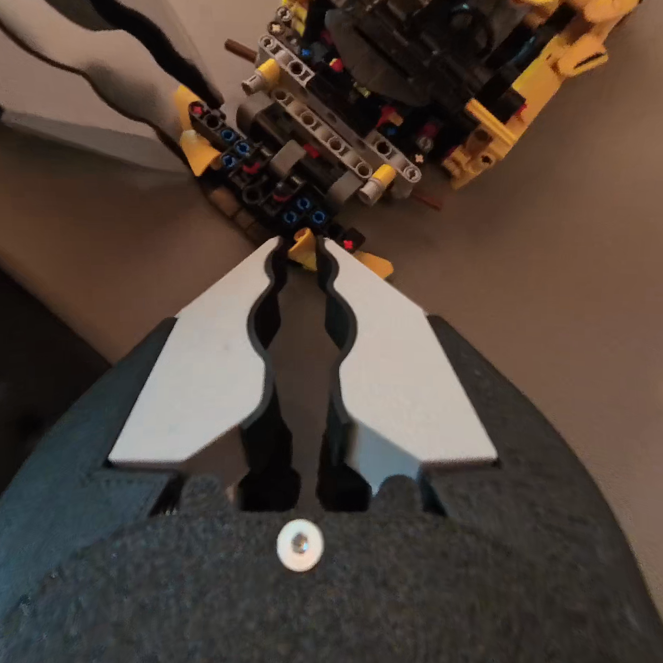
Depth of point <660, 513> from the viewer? 19.3 cm or so.
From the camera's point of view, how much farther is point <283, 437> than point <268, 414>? 8.4 cm.
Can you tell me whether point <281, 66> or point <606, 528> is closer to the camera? Point <606, 528>, it seems.
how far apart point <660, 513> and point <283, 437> Estimated: 17.3 cm.
